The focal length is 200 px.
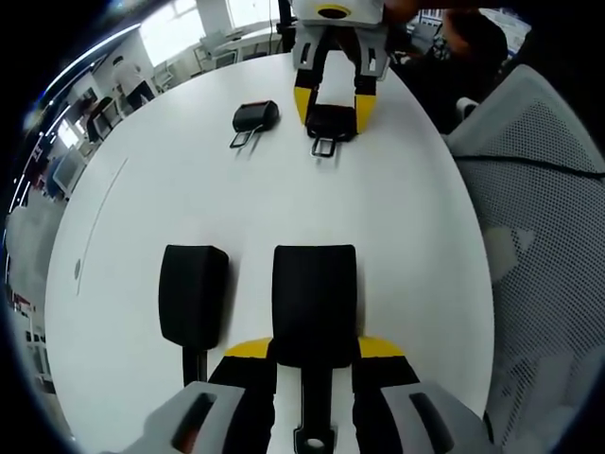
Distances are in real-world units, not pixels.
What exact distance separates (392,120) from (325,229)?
0.177 meters

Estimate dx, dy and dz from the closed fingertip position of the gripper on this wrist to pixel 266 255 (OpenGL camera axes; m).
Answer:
(-0.038, 0.049, -0.030)

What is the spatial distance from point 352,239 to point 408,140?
0.145 m

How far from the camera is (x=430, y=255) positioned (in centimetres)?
13.7

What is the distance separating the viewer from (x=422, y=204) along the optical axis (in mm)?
154

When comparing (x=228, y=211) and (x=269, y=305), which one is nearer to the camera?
(x=269, y=305)

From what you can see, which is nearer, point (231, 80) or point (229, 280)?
point (229, 280)

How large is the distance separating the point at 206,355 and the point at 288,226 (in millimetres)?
120

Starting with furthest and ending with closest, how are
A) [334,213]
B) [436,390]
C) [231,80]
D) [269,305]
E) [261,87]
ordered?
[231,80]
[261,87]
[334,213]
[269,305]
[436,390]

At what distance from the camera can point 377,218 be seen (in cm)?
15.2

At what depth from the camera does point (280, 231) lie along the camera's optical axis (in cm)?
15.3

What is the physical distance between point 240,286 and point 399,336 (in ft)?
0.389

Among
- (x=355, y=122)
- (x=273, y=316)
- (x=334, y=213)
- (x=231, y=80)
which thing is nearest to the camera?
(x=273, y=316)

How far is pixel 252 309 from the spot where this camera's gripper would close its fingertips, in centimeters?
5.0

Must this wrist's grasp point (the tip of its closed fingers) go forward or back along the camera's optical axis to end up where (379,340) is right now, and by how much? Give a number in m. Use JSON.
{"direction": "back", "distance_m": 0.025}

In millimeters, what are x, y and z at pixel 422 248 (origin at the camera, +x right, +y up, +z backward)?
(85, -5, -140)

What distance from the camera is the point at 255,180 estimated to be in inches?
6.91

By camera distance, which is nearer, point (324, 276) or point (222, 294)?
point (324, 276)

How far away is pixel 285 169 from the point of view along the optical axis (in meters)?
0.177

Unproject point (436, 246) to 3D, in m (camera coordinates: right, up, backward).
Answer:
(0.099, -0.003, -0.139)

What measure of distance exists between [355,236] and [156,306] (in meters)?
0.186

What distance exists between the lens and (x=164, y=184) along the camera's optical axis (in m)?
0.190

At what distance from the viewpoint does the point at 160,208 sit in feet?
0.579

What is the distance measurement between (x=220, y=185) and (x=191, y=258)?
91mm

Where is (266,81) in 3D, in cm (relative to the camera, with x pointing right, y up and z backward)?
(-8.8, 30.1, -27.9)

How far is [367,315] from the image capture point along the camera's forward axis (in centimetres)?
12.5

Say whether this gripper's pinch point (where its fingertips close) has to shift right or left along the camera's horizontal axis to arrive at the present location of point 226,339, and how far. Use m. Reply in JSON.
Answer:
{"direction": "left", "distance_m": 0.066}
